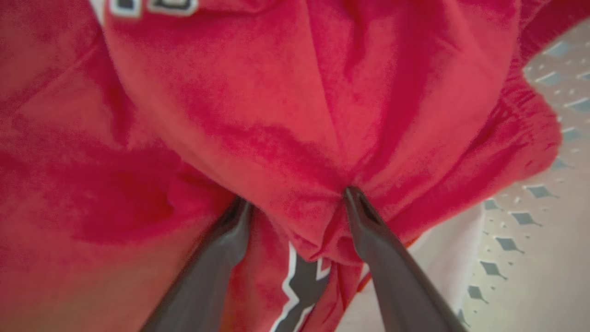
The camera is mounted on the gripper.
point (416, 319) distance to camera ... 56 millimetres
